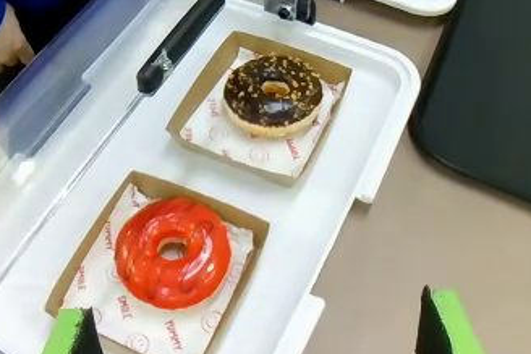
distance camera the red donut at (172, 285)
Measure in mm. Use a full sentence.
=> The depth of the red donut at (172, 285) is 430 mm.
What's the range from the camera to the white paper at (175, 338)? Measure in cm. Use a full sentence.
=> The white paper at (175, 338) appears at a camera distance of 43.8 cm.
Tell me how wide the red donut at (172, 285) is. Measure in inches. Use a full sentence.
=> The real width of the red donut at (172, 285) is roughly 3.5 in.
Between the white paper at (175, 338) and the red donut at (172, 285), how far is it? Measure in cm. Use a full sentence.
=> From the red donut at (172, 285) to the white paper at (175, 338) it is 4.6 cm.
